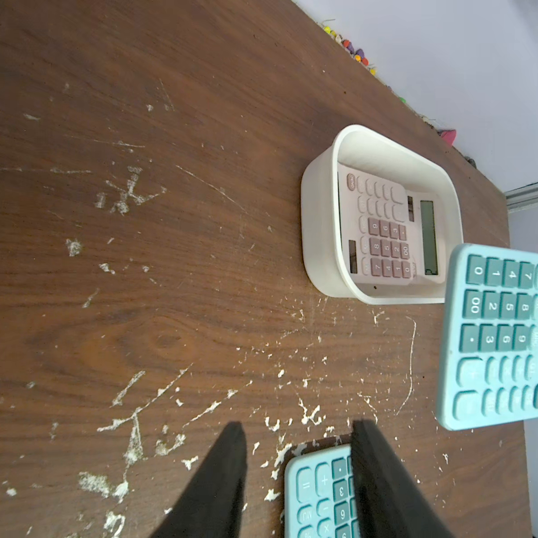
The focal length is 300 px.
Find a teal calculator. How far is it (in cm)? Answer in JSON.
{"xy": [517, 370], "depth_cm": 21.7}
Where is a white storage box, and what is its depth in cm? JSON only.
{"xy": [362, 150], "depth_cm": 32.2}
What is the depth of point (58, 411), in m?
0.182
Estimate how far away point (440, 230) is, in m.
0.410
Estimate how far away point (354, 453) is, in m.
0.082
